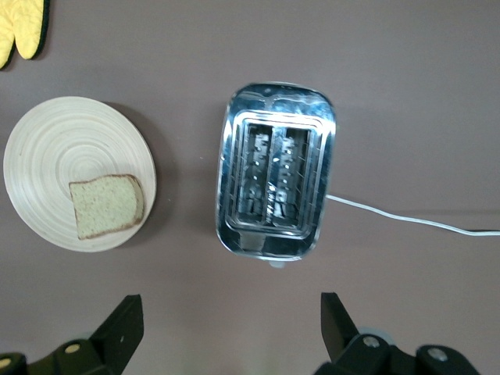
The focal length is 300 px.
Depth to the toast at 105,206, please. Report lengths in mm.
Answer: 606
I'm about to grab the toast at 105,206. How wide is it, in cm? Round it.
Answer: 14
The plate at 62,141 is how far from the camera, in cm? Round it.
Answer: 59
